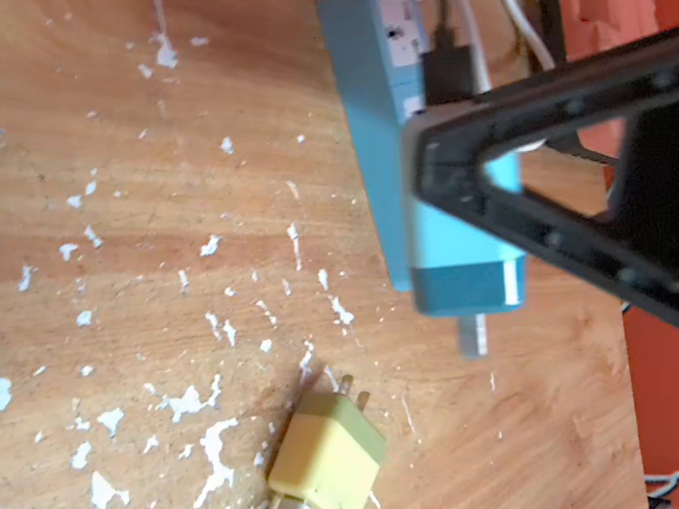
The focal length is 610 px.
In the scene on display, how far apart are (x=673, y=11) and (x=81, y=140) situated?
2.299 feet

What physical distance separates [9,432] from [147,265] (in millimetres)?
75

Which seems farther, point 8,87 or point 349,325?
point 349,325

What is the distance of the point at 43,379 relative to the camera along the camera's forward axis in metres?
0.187

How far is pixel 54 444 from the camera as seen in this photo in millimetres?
186

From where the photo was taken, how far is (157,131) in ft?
0.779

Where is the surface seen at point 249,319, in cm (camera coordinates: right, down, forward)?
(-4.1, 2.7, 26.4)

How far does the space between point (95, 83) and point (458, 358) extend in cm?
27.1

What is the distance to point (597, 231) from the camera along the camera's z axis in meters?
0.147

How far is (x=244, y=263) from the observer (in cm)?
26.6

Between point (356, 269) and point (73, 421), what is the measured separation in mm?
173

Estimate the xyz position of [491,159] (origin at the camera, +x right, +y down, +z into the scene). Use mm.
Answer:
(32, -19, 142)

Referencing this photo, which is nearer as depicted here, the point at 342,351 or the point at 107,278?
the point at 107,278

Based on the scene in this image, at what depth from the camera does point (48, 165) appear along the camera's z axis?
0.652 ft

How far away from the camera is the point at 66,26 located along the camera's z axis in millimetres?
212

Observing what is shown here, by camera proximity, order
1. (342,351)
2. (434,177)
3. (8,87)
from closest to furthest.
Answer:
1. (434,177)
2. (8,87)
3. (342,351)

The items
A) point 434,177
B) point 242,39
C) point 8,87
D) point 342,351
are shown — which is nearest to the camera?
point 434,177

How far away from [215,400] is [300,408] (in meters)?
0.045

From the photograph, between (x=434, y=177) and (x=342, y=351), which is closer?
(x=434, y=177)

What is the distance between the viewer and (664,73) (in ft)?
0.443

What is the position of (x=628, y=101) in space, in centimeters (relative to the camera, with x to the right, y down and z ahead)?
(5.7, -2.9, 13.7)

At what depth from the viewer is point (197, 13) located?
0.862ft

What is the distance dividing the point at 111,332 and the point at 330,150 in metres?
0.158
